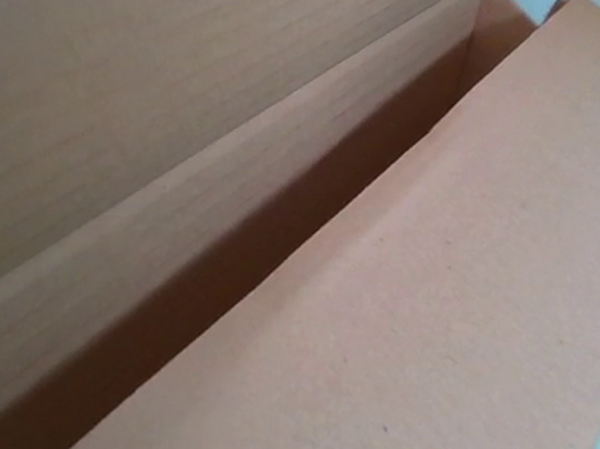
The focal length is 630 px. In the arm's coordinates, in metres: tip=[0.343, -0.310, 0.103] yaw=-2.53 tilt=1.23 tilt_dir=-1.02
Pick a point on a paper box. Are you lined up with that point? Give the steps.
Paper box: at (180, 164)
Where the gripper would land if lowered vertically: (309, 370)
Gap right in the picture ~ -0.022 m
Gap up in the picture ~ 0.018 m
Picture right, in the arm's axes = (cos(yaw), sin(yaw)) = (cos(-2.53), sin(-2.53)) = (-0.819, -0.574)
Picture up, in the arm's axes = (-sin(yaw), cos(yaw)) = (0.574, -0.819)
Move = gap right * picture right + gap up * picture up = -0.022 * (-0.819, -0.574) + 0.018 * (0.574, -0.819) = (0.028, -0.002) m
Target = tip + move = (0.343, -0.310) + (0.028, -0.002) = (0.371, -0.312) m
Distance to move = sqrt(0.028**2 + (-0.002)**2) = 0.028 m
Lined up (within 0.02 m)? 0.028 >= 0.02, so no
